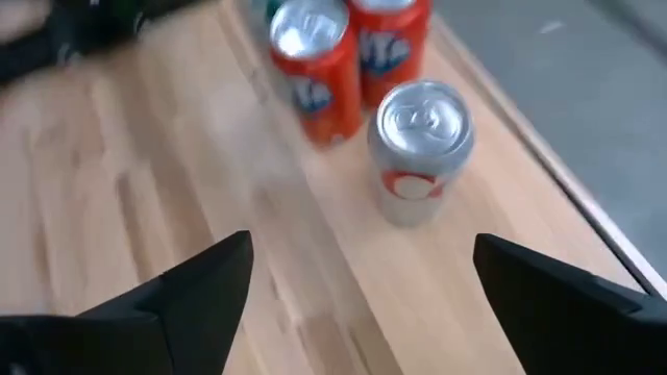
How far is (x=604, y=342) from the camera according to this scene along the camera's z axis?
61 mm

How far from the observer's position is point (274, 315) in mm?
326

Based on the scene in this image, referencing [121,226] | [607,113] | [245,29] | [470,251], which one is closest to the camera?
[470,251]

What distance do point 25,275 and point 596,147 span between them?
159.5 cm

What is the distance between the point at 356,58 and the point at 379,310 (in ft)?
0.656

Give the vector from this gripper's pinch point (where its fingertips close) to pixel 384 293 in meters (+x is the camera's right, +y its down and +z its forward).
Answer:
(0.026, 0.069, 0.172)

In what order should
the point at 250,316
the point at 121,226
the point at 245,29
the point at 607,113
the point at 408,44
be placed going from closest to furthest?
the point at 408,44 < the point at 250,316 < the point at 121,226 < the point at 245,29 < the point at 607,113

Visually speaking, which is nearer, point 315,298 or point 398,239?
point 398,239

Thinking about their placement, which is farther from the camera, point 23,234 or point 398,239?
point 23,234

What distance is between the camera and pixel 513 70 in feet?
4.628

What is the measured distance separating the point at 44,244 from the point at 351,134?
0.369m

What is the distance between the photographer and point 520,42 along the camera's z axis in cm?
145.8

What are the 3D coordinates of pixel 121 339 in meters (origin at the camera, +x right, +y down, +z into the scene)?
(-0.032, 0.022, 0.050)

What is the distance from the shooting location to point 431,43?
370 mm

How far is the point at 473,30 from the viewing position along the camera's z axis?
1.510 meters

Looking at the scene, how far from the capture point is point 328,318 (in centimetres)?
32.1

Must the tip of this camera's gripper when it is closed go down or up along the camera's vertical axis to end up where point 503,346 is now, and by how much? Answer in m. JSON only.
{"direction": "down", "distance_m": 0.103}

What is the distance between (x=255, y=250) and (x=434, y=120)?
0.769 ft

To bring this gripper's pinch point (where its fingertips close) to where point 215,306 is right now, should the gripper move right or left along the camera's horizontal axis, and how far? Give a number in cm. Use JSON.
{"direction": "left", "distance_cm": 4.0}

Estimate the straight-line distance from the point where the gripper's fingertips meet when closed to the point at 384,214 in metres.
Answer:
0.192

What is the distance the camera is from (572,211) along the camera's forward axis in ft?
0.952

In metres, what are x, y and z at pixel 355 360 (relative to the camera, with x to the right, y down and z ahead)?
(0.015, 0.157, 0.305)

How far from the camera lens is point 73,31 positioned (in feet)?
1.504

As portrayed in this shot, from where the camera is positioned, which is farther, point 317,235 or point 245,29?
point 245,29

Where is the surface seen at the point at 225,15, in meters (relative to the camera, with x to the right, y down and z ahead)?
(-0.165, -0.250, 0.486)

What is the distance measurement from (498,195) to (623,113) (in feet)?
4.596

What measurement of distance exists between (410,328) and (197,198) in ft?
0.868
